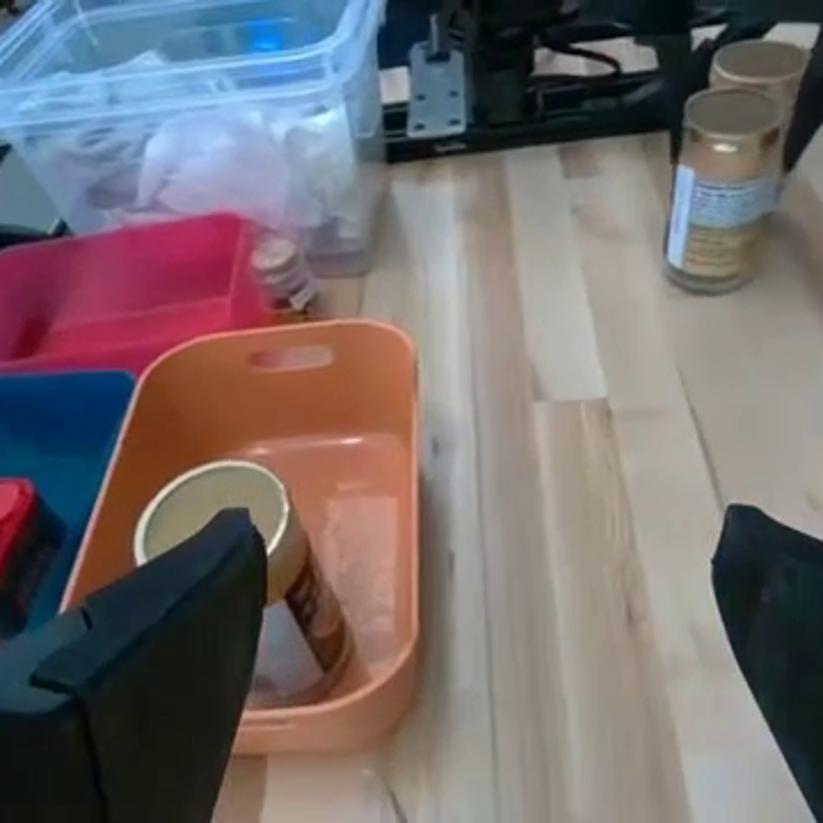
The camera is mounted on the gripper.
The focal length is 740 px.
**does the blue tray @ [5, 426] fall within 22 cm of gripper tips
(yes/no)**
No

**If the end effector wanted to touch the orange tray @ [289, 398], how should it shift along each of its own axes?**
Left 8.7 cm, then down 7.9 cm, then forward 30.6 cm

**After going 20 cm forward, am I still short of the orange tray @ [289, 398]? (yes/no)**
Yes

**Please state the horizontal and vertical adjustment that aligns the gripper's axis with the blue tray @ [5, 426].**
Left 26.5 cm, then down 10.2 cm

